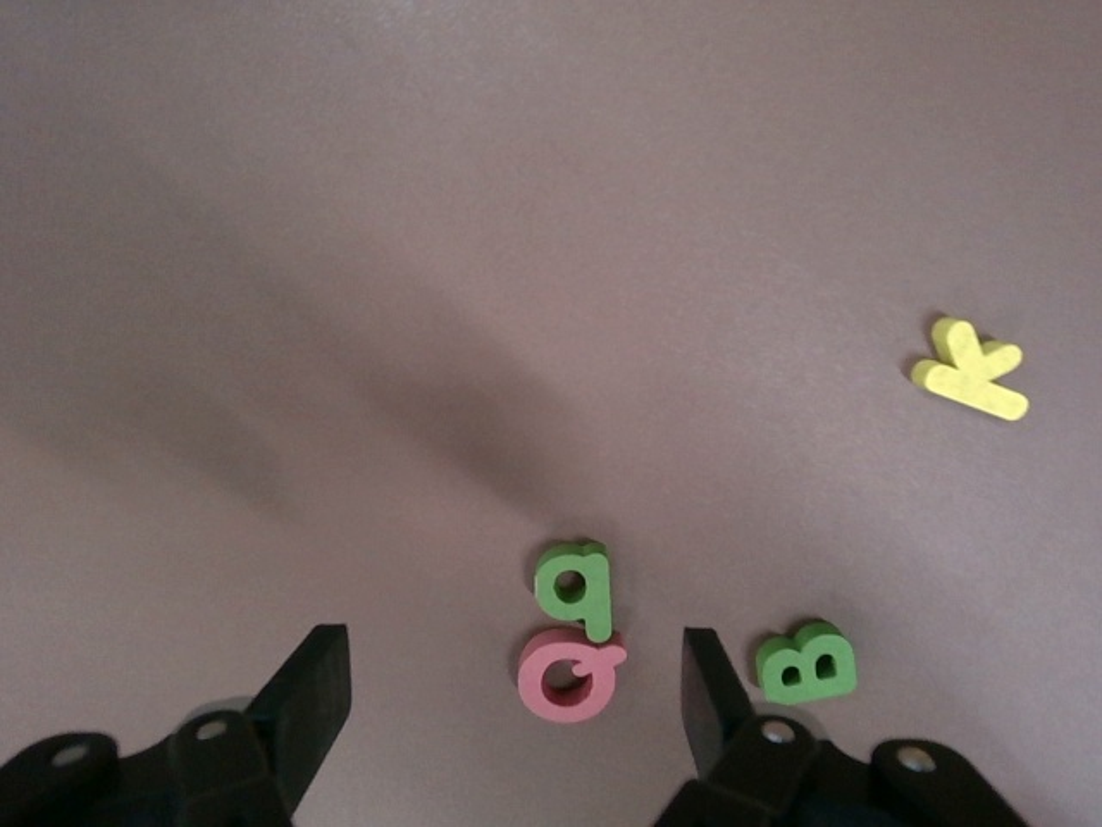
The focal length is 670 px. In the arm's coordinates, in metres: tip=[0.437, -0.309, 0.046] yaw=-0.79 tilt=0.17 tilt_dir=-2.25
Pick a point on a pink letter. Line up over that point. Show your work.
Pink letter: at (575, 705)
Where the gripper would land: (521, 567)
Error right in the image ≈ 0.017 m
Error up in the image ≈ -0.048 m
Image right, in the arm's axes = (cos(yaw), sin(yaw)) = (cos(-0.79), sin(-0.79)) = (0.704, -0.710)
Image up, in the arm's axes = (-sin(yaw), cos(yaw)) = (0.710, 0.704)
Move = error right × image right + error up × image up = 0.017 × (0.704, -0.710) + (-0.048) × (0.710, 0.704) = (-0.022, -0.046) m
Goal = tip + move = (0.437, -0.309) + (-0.022, -0.046) = (0.415, -0.355) m
Length of the move = √((-0.022)² + (-0.046)²) = 0.051 m
Lined up before the move (within 0.02 m)? 0.051 ≥ 0.02, so no
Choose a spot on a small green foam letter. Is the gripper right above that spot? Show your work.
Small green foam letter: at (804, 667)
Where the gripper would land: (521, 567)
Error right in the image ≈ 0.093 m
Error up in the image ≈ -0.035 m
Image right, in the arm's axes = (cos(yaw), sin(yaw)) = (cos(-0.79), sin(-0.79)) = (0.704, -0.710)
Image up, in the arm's axes = (-sin(yaw), cos(yaw)) = (0.710, 0.704)
Move = error right × image right + error up × image up = 0.093 × (0.704, -0.710) + (-0.035) × (0.710, 0.704) = (0.041, -0.091) m
Goal = tip + move = (0.437, -0.309) + (0.041, -0.091) = (0.478, -0.400) m
Length of the move = √(0.041² + (-0.091)²) = 0.100 m
Lined up (within 0.02 m)? 0.100 ≥ 0.02, so no
